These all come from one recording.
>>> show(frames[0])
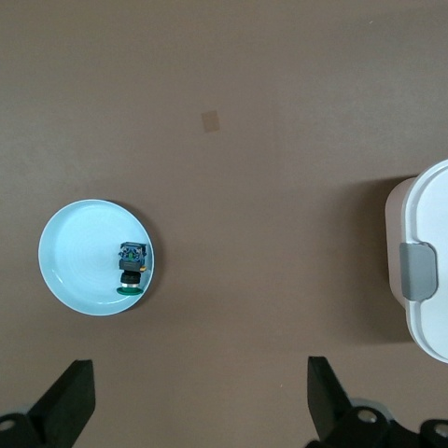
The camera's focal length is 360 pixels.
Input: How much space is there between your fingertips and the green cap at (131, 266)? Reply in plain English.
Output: I'd put it at 40.0 cm.
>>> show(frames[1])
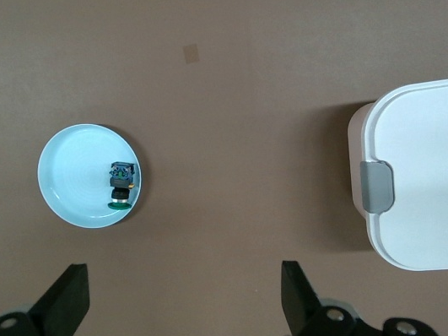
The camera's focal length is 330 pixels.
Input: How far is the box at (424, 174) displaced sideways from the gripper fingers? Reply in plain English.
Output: I'd say 27.2 cm to the right.
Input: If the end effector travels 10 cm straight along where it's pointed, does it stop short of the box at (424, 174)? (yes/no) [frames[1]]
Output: Yes.
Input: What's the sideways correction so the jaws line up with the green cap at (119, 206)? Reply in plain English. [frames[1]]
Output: 13.9 cm to the left, more or less.
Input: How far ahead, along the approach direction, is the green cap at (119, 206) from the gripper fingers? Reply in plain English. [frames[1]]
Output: Roughly 38.0 cm.
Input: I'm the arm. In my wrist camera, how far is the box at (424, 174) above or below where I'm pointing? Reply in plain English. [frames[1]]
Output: Nudge it 0.6 cm up.
